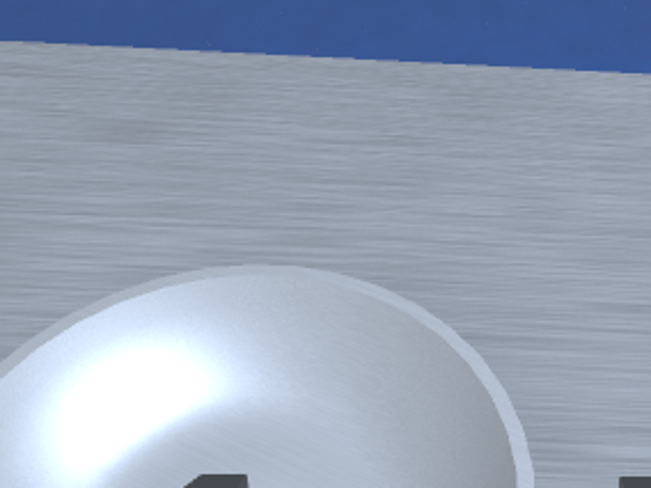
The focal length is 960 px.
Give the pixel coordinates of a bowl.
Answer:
[267, 392]

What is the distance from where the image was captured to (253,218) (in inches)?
9.77

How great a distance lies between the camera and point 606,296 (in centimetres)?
22.1

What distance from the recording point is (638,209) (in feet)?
0.79

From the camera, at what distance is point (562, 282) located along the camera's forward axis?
0.23 meters

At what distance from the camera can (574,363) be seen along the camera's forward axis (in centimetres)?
20.8

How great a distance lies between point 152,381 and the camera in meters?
0.20

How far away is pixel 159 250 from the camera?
0.24m

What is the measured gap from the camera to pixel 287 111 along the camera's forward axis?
0.28 m
